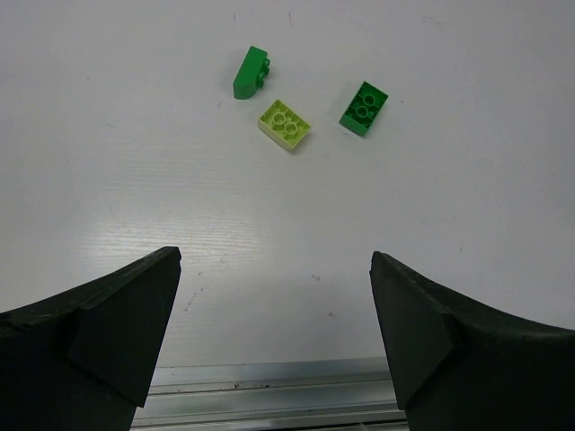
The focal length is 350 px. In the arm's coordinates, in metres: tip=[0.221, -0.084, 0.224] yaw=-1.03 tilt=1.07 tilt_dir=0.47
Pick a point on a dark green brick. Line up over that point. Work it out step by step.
Dark green brick: at (252, 73)
Spot straight below the gripper: (256, 272)
Offset right in the image ≈ -0.011 m
Offset up in the image ≈ 0.198 m
Image right, in the arm's axes = (cos(yaw), sin(yaw)) = (cos(-1.03), sin(-1.03)) = (0.515, -0.857)
Image up, in the arm's axes = (-sin(yaw), cos(yaw)) = (0.857, 0.515)
Move = offset right × image right + offset up × image up = -0.011 × (0.515, -0.857) + 0.198 × (0.857, 0.515) = (0.164, 0.111) m
Goal = tip + move = (0.221, -0.084) + (0.164, 0.111) = (0.385, 0.027) m
Length of the move = √(0.164² + 0.111²) = 0.198 m
Lined up already (within 0.02 m)? 0.198 ≥ 0.02, so no
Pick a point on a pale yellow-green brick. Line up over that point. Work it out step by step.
Pale yellow-green brick: at (284, 124)
Spot straight below the gripper: (256, 272)
Offset right in the image ≈ 0.024 m
Offset up in the image ≈ 0.150 m
Image right, in the arm's axes = (cos(yaw), sin(yaw)) = (cos(-1.03), sin(-1.03)) = (0.515, -0.857)
Image up, in the arm's axes = (-sin(yaw), cos(yaw)) = (0.857, 0.515)
Move = offset right × image right + offset up × image up = 0.024 × (0.515, -0.857) + 0.150 × (0.857, 0.515) = (0.141, 0.057) m
Goal = tip + move = (0.221, -0.084) + (0.141, 0.057) = (0.362, -0.027) m
Length of the move = √(0.141² + 0.057²) = 0.152 m
Lined up already (within 0.02 m)? 0.152 ≥ 0.02, so no
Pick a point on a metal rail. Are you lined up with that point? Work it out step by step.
Metal rail: at (269, 395)
Spot straight below the gripper: (256, 272)
Offset right in the image ≈ 0.016 m
Offset up in the image ≈ -0.121 m
Image right, in the arm's axes = (cos(yaw), sin(yaw)) = (cos(-1.03), sin(-1.03)) = (0.515, -0.857)
Image up, in the arm's axes = (-sin(yaw), cos(yaw)) = (0.857, 0.515)
Move = offset right × image right + offset up × image up = 0.016 × (0.515, -0.857) + (-0.121) × (0.857, 0.515) = (-0.095, -0.076) m
Goal = tip + move = (0.221, -0.084) + (-0.095, -0.076) = (0.126, -0.160) m
Length of the move = √((-0.095)² + (-0.076)²) = 0.122 m
Lined up (within 0.02 m)? 0.122 ≥ 0.02, so no
